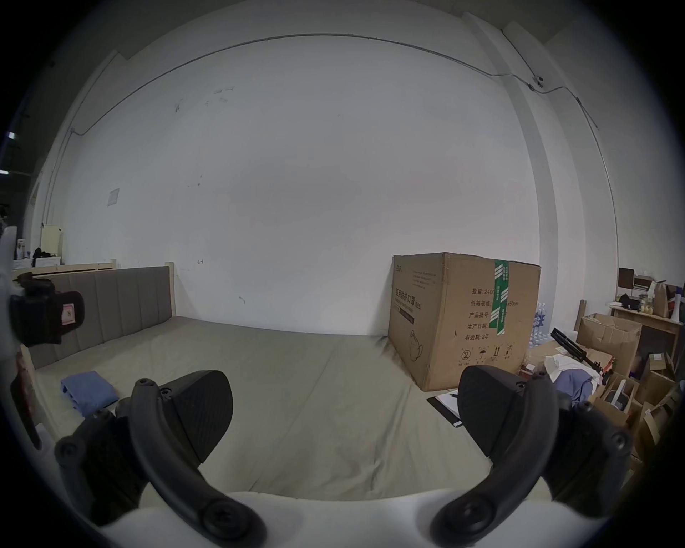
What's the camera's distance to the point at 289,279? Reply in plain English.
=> From where the picture was taken, the point at 289,279 is about 1.188 meters away.
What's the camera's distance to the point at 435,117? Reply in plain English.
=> From where the picture was taken, the point at 435,117 is about 1.137 meters away.
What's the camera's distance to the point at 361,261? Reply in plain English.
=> From where the picture was taken, the point at 361,261 is about 1.198 meters away.
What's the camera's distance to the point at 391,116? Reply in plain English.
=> From where the picture was taken, the point at 391,116 is about 1.133 meters away.
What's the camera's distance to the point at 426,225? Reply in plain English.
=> From where the picture was taken, the point at 426,225 is about 1.195 meters away.
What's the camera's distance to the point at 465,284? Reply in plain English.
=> From where the picture was taken, the point at 465,284 is about 0.591 meters away.
